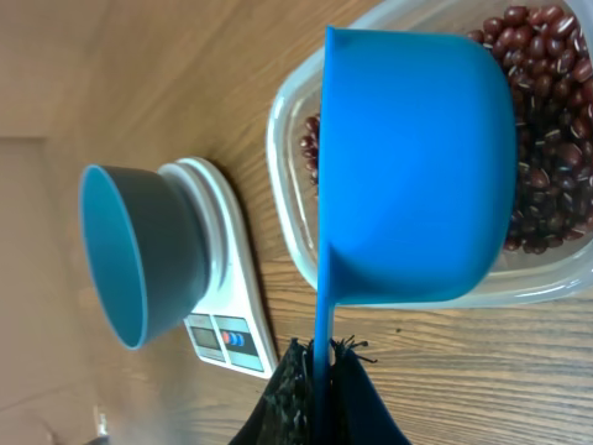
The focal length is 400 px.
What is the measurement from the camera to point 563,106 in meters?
0.13

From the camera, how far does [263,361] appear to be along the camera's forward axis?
1.204ft

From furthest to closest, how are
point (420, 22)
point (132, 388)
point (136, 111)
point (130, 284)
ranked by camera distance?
point (132, 388) → point (136, 111) → point (130, 284) → point (420, 22)

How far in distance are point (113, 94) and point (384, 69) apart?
1.991 feet

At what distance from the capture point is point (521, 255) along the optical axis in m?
0.15

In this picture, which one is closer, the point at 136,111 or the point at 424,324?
the point at 424,324

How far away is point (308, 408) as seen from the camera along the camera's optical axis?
64 millimetres

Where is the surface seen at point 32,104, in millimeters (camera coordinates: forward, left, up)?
(831, 517, 233)

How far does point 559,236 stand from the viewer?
13.7cm

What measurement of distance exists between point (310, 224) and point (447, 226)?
0.13m

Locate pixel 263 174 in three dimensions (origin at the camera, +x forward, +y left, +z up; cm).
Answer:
(34.8, 2.7, 4.1)

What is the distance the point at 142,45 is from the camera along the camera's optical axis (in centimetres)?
49.7

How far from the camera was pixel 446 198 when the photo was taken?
0.09 m

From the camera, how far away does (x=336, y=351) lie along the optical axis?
0.09 m

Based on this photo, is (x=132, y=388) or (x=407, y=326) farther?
(x=132, y=388)

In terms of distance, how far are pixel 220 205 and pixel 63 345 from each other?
0.92 metres

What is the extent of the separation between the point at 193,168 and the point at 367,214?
32.2 cm
